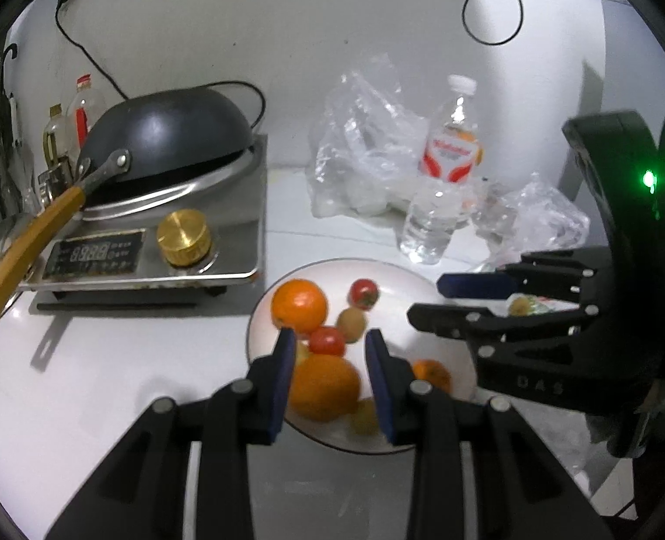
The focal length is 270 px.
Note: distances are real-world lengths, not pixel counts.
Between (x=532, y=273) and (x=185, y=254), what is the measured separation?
0.227 meters

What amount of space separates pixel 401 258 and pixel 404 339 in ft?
0.435

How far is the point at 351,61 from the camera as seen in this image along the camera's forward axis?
43.4cm

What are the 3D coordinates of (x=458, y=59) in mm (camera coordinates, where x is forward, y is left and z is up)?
(434, -303, 502)

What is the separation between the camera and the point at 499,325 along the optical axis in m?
0.102

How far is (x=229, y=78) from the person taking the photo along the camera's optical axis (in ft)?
1.368

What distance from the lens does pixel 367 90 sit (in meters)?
0.275

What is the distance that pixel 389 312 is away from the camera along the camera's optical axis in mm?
244

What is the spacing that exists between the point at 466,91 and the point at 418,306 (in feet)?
0.763

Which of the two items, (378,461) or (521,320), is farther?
(378,461)

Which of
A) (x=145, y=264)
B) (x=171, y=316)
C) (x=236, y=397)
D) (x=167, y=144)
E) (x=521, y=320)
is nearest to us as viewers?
(x=236, y=397)

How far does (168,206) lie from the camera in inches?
8.55

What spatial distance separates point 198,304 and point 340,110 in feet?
0.996

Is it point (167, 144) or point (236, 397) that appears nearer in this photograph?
point (236, 397)

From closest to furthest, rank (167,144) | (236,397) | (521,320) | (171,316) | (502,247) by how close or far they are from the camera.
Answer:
1. (236,397)
2. (521,320)
3. (171,316)
4. (167,144)
5. (502,247)

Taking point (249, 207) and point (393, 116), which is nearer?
point (249, 207)

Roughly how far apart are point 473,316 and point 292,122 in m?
0.539

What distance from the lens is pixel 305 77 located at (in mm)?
446

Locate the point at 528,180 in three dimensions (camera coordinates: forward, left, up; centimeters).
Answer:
(66.7, -64.5, 29.2)

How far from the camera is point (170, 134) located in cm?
24.2

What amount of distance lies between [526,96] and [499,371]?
836mm

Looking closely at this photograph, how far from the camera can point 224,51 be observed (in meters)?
0.374

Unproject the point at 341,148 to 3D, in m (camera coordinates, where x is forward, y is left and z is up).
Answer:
(0.325, -0.013, 0.160)
